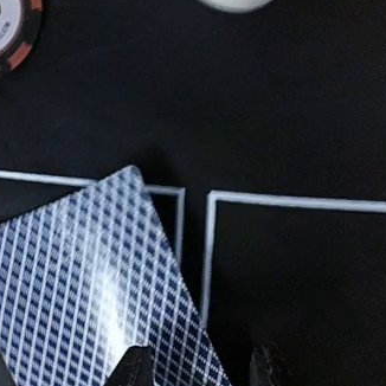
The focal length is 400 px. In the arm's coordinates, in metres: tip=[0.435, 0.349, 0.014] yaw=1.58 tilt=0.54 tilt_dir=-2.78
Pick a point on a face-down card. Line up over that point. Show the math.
Face-down card: pixel (87, 299)
Where the gripper would land: (200, 361)
Error right in the image ≈ -0.027 m
Error up in the image ≈ 0.016 m
Image right, in the arm's axes = (cos(yaw), sin(yaw)) = (cos(1.58), sin(1.58)) = (-0.009, 1.000)
Image up, in the arm's axes = (-sin(yaw), cos(yaw)) = (-1.000, -0.009)
Move = error right × image right + error up × image up = -0.027 × (-0.009, 1.000) + 0.016 × (-1.000, -0.009) = (-0.016, -0.027) m
Goal = tip + move = (0.435, 0.349) + (-0.016, -0.027) = (0.419, 0.322) m
Distance to move = √((-0.016)² + (-0.027)²) = 0.031 m
Already lined up (within 0.02 m)? 0.031 ≥ 0.02, so no
